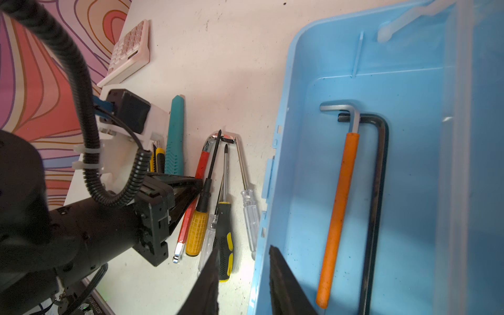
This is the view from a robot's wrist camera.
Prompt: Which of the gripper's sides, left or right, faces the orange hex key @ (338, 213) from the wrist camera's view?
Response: Right.

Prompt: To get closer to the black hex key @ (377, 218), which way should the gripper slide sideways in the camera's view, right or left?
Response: Right.

